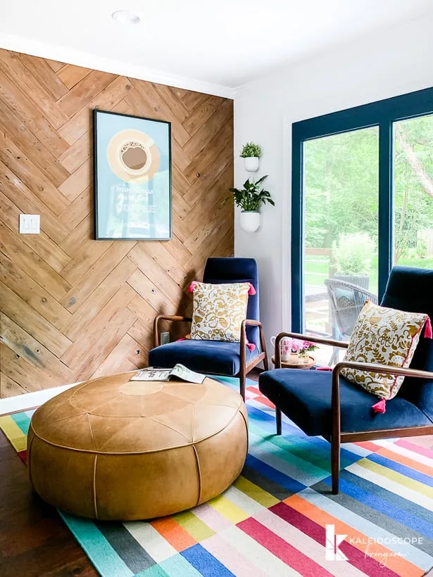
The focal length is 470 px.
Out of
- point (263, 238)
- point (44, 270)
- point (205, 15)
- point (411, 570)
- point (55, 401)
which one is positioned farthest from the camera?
point (263, 238)

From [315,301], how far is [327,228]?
1.88ft

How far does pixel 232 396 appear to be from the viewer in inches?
94.0

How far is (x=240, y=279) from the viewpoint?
12.7 feet

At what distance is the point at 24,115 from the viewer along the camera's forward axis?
317 cm

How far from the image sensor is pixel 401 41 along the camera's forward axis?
2969 mm

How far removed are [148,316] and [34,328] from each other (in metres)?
0.93

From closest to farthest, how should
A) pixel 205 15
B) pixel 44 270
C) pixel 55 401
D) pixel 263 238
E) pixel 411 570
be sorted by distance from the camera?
pixel 411 570 < pixel 55 401 < pixel 205 15 < pixel 44 270 < pixel 263 238

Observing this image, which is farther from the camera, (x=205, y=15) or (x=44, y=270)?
(x=44, y=270)

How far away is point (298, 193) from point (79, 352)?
2.07 metres

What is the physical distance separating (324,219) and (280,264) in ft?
1.80

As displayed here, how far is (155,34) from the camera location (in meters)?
3.06

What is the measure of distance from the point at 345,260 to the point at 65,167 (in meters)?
2.11

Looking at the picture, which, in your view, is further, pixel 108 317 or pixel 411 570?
pixel 108 317

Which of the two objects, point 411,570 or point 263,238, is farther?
point 263,238

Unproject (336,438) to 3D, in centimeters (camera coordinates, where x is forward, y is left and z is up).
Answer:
(211, -53, -67)

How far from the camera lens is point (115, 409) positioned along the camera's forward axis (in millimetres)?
2105

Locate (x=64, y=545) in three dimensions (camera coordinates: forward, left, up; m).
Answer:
(1.81, 0.58, -0.98)

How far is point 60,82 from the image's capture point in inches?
130

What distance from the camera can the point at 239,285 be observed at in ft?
12.2

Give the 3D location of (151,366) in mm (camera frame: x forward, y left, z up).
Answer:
(3348, 462, -554)

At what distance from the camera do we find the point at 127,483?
1.84 metres

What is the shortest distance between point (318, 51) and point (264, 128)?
2.57 feet
